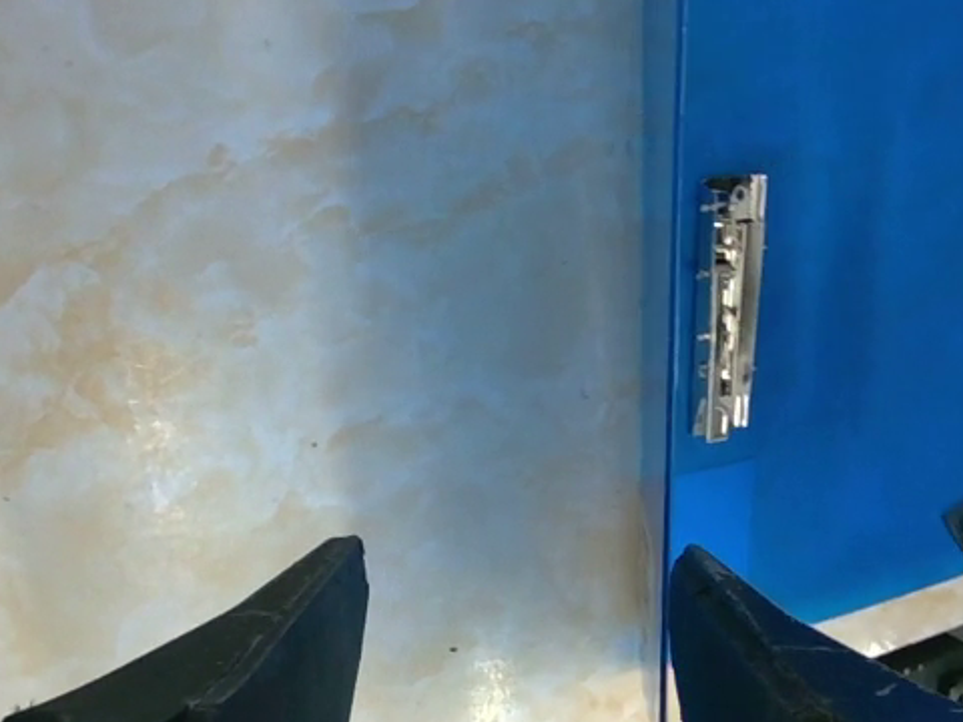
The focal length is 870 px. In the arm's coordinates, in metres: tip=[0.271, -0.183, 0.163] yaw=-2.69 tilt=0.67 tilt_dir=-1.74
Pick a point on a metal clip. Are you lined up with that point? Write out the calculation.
Metal clip: pixel (735, 195)
Where the gripper would land if lowered straight down: (314, 373)
Offset right in the image ≈ 0.158 m
Offset up in the image ≈ 0.053 m
Image right, in the arm's axes = (cos(yaw), sin(yaw)) = (cos(-2.69), sin(-2.69)) = (-0.900, -0.436)
Image up, in the arm's axes = (-sin(yaw), cos(yaw)) = (0.436, -0.900)
Move = offset right × image right + offset up × image up = 0.158 × (-0.900, -0.436) + 0.053 × (0.436, -0.900) = (-0.119, -0.117) m
Goal = tip + move = (0.271, -0.183) + (-0.119, -0.117) = (0.152, -0.300) m
Length of the move = √((-0.119)² + (-0.117)²) = 0.167 m
Lined up (within 0.02 m)? 0.167 ≥ 0.02, so no
